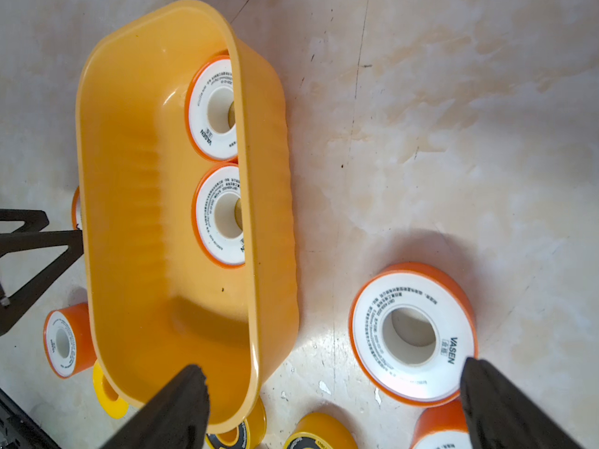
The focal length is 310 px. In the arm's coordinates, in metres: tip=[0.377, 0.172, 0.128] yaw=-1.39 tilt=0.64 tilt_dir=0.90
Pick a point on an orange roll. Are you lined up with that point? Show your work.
Orange roll: pixel (414, 333)
Spot straight below the gripper: (407, 299)
Offset right in the picture ≈ -0.001 m
Offset up in the picture ≈ -0.026 m
Picture right, in the arm's axes = (cos(yaw), sin(yaw)) = (cos(-1.39), sin(-1.39)) = (0.180, -0.984)
Picture up, in the arm's axes = (-sin(yaw), cos(yaw)) = (0.984, 0.180)
Move = offset right × picture right + offset up × picture up = -0.001 × (0.180, -0.984) + (-0.026) × (0.984, 0.180) = (-0.026, -0.004) m
Goal = tip + move = (0.377, 0.172) + (-0.026, -0.004) = (0.351, 0.168) m
Length of the move = √((-0.026)² + (-0.004)²) = 0.026 m
Lined up (within 0.02 m)? 0.026 ≥ 0.02, so no
